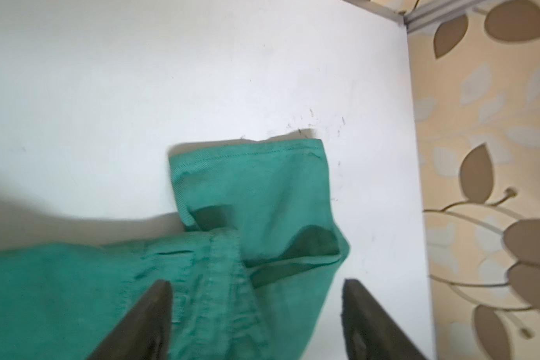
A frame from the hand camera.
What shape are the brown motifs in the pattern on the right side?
They are leaf-shaped, rounded with some pointed tips.

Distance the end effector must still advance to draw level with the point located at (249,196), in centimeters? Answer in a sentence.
I'd say 19.2 cm.

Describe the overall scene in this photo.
A piece of green fabric, partly folded over, lies on a plain white surface. Two dark gripper fingers reach in from the bottom edge. Along the right side is a beige area patterned with brown and pale leaves.

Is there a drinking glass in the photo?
No, there isn't one.

